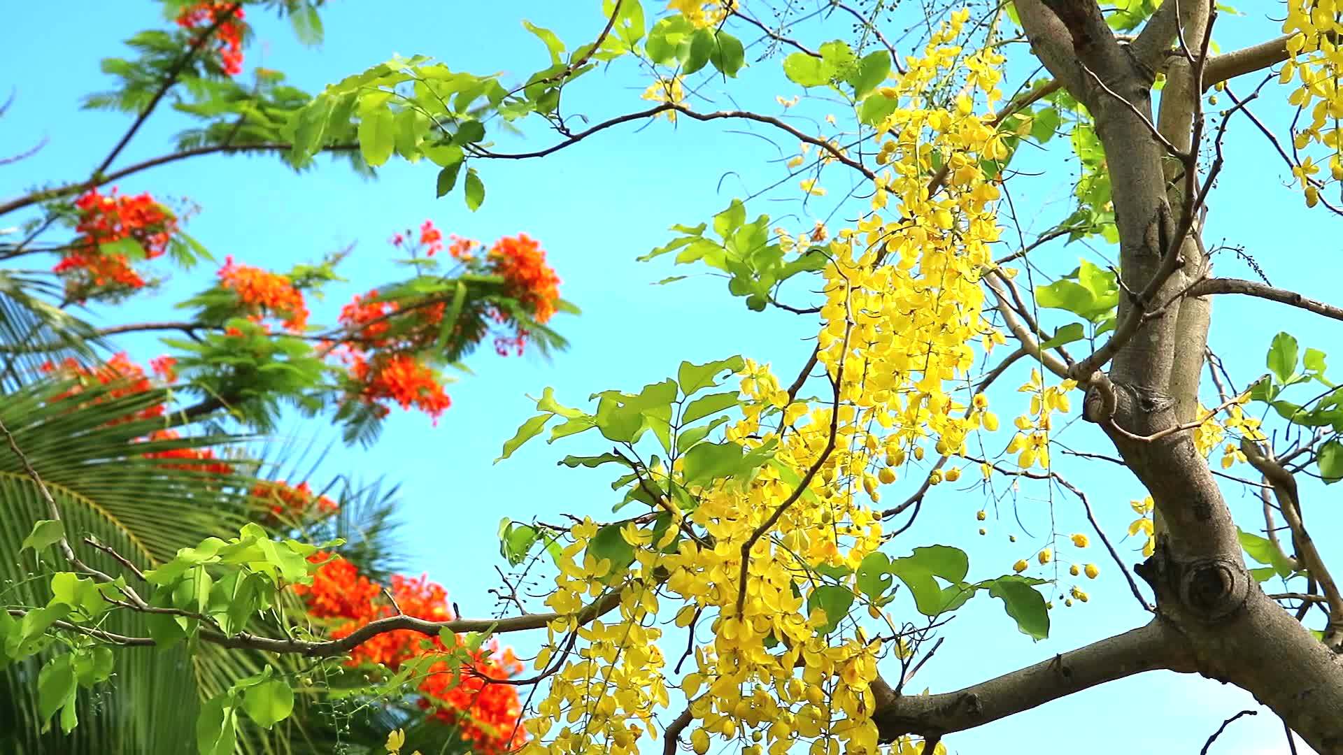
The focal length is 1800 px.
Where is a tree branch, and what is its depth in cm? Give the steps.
Pixel: (1036, 683)
Endpoints: (877, 728), (1183, 640)
Size in the image = √((1183 - 877)² + (728 - 640)²) = 318 px
Real size ≈ 40.0 cm
Depth = focal length × real size / size in the image = 1800 × 40.0 / 318 = 226.4 cm
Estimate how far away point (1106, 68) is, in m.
2.426
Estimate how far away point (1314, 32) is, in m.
2.180
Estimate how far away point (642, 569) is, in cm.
200.1
